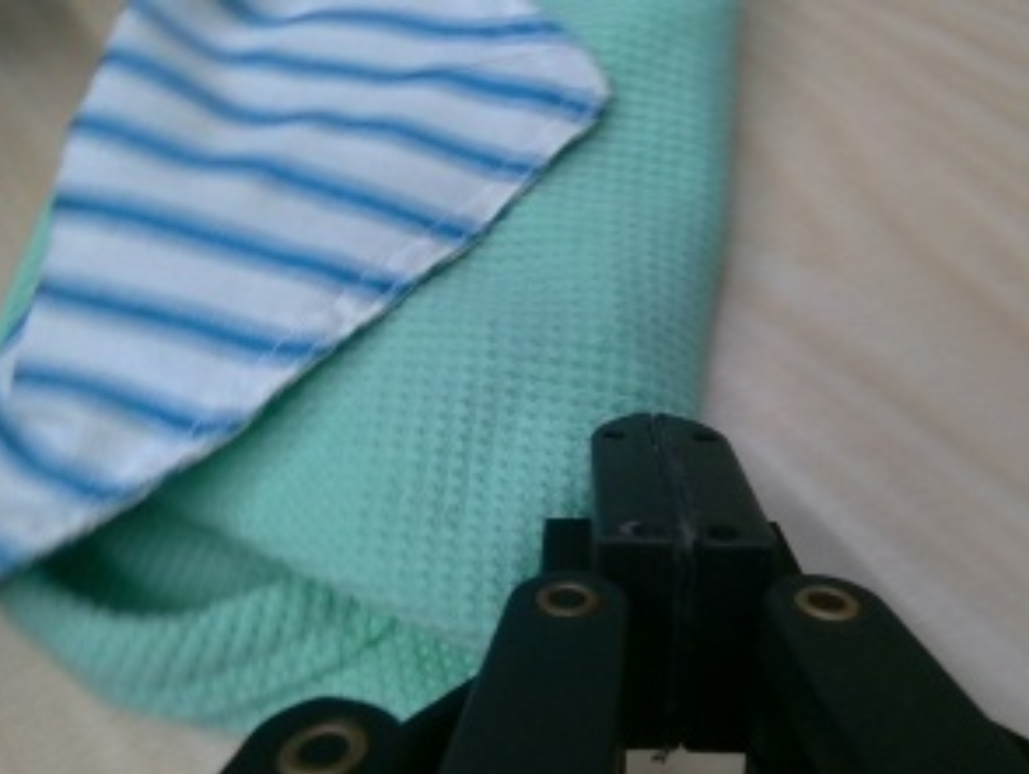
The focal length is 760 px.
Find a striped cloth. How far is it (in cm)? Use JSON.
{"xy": [313, 138], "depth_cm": 15.0}
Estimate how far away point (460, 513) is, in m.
0.095
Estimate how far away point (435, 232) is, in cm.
12.5
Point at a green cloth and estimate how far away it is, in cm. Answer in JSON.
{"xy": [306, 576], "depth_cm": 9.6}
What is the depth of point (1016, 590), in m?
0.111
